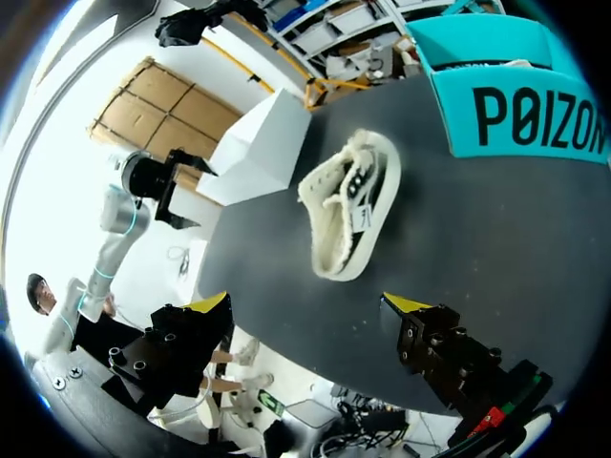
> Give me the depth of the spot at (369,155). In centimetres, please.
From the lens, the spot at (369,155) is about 28.3 centimetres away.
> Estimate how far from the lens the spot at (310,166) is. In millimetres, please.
From the viewpoint of this photo, the spot at (310,166) is 481 millimetres away.
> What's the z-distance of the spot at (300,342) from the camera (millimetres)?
The distance from the camera to the spot at (300,342) is 308 millimetres.
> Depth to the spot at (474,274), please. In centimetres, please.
The distance between the lens and the spot at (474,274) is 18.0 centimetres.
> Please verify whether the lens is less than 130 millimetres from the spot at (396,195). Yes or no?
No.
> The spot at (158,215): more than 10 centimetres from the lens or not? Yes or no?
Yes.
